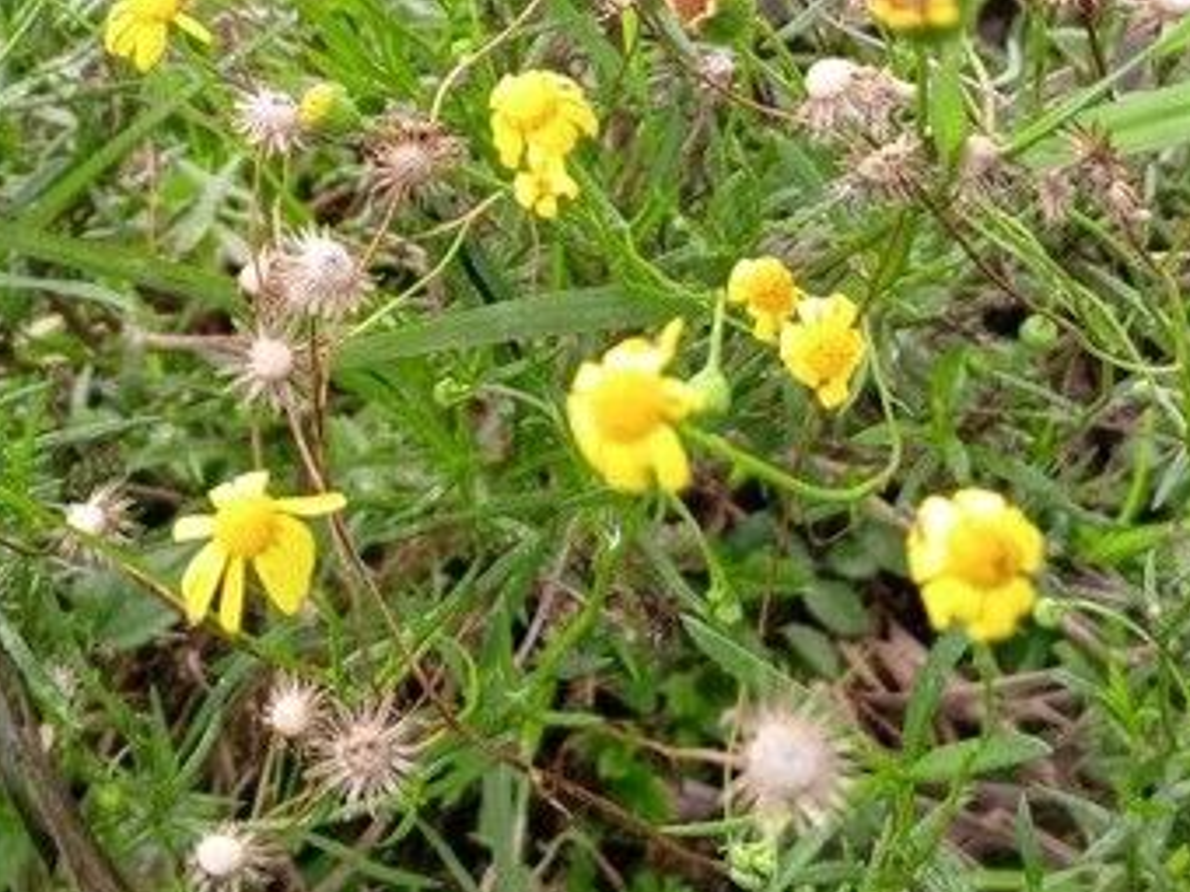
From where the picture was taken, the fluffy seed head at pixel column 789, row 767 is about 40 cm away.
